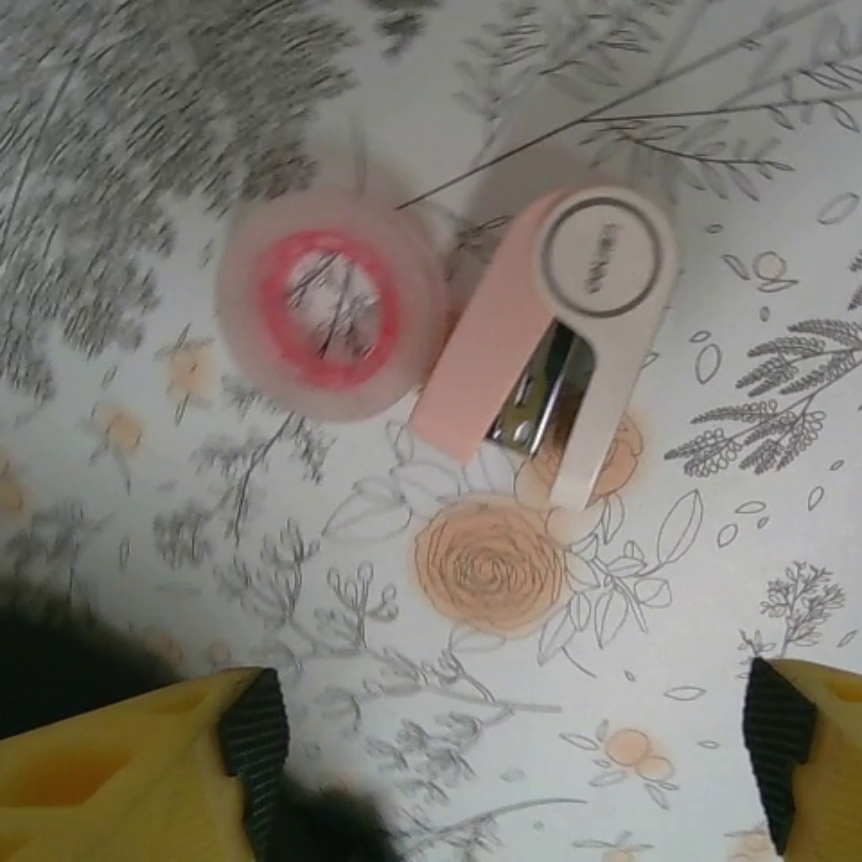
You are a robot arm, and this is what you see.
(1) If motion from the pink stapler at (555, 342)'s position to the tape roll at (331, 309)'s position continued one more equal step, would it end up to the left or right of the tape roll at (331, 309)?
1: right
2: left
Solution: 2
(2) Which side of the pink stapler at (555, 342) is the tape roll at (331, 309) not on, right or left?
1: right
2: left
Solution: 1
